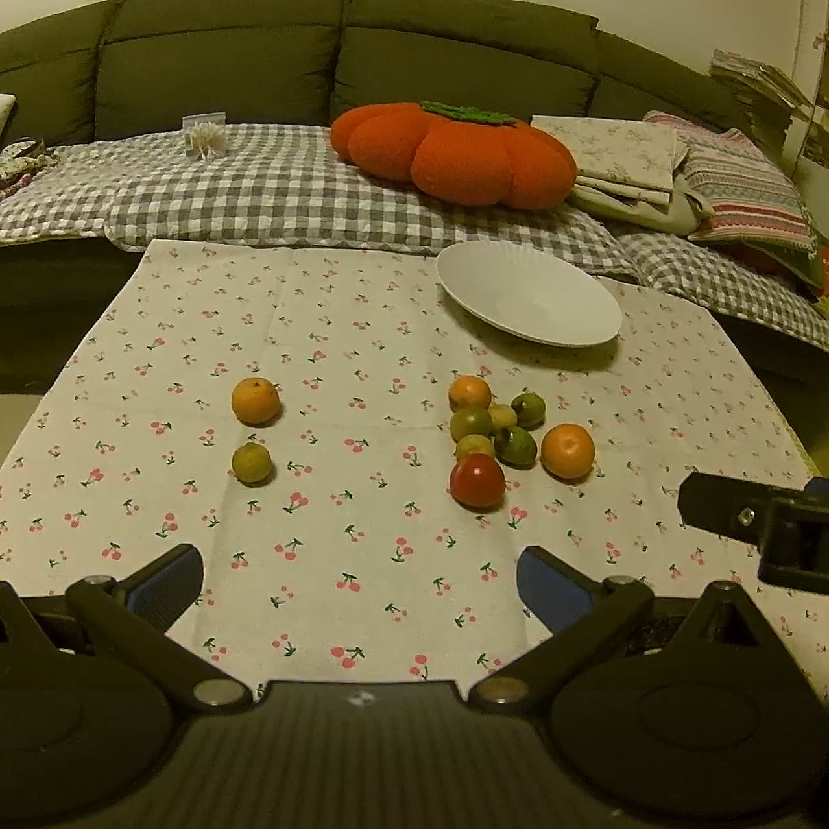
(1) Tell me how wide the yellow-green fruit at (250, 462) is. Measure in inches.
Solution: Roughly 1.1 inches
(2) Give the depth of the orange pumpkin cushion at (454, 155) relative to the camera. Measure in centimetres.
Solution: Roughly 51.0 centimetres
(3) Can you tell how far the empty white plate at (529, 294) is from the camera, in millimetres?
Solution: Roughly 522 millimetres
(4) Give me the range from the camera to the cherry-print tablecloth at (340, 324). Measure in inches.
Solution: Roughly 18.1 inches
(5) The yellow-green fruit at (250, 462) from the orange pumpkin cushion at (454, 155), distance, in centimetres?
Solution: Roughly 45.0 centimetres
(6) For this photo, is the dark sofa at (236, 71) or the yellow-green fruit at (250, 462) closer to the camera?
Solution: The yellow-green fruit
